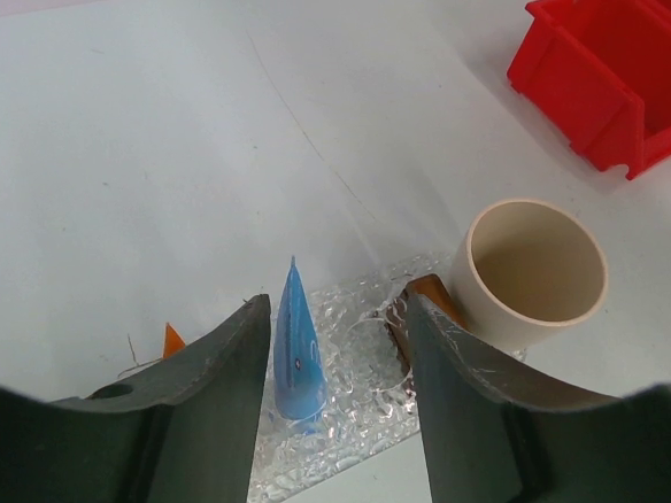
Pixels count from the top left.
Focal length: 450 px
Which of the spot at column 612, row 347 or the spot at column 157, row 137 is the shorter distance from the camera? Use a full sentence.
In the depth comparison of the spot at column 612, row 347 and the spot at column 157, row 137, the closer one is the spot at column 612, row 347.
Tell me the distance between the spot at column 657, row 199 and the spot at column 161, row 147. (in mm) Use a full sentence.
The 3D distance between the spot at column 657, row 199 and the spot at column 161, row 147 comes to 454 mm.
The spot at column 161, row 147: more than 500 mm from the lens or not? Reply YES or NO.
NO
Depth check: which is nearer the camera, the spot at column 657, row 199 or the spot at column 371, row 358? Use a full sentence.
Out of the spot at column 657, row 199 and the spot at column 371, row 358, closest to the camera is the spot at column 371, row 358.
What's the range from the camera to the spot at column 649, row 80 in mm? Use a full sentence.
The camera depth at the spot at column 649, row 80 is 437 mm.
